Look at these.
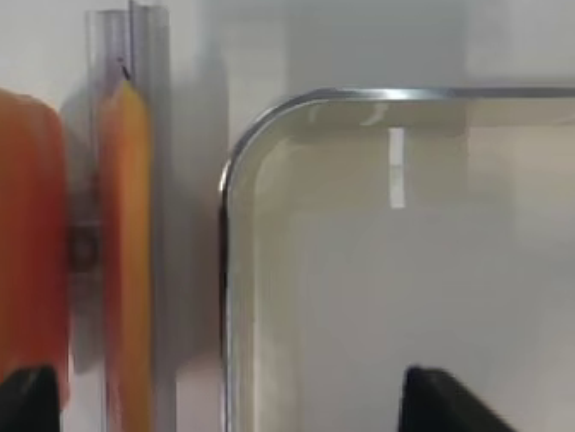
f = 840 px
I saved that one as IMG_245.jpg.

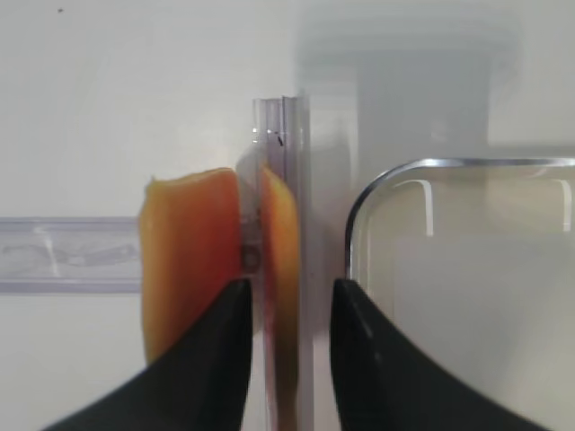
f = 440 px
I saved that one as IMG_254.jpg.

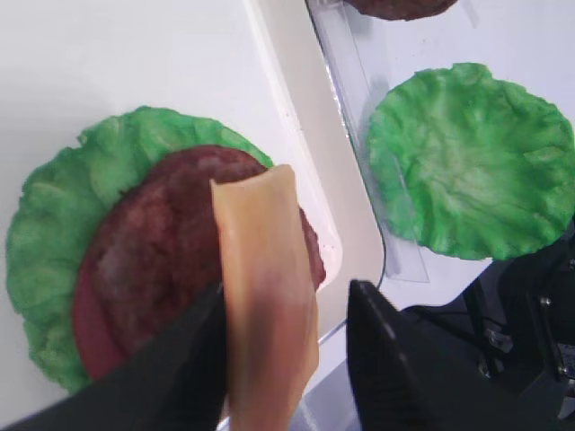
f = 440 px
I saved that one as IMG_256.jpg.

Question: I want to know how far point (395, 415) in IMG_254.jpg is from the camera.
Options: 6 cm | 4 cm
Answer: 6 cm

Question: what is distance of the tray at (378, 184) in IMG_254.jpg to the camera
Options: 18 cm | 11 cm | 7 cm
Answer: 18 cm

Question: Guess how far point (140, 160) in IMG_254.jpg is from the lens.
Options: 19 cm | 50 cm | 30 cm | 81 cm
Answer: 19 cm

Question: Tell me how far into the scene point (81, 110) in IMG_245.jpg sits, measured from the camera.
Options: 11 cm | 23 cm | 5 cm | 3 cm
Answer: 23 cm

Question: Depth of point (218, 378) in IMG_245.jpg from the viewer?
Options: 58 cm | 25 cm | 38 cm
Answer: 25 cm

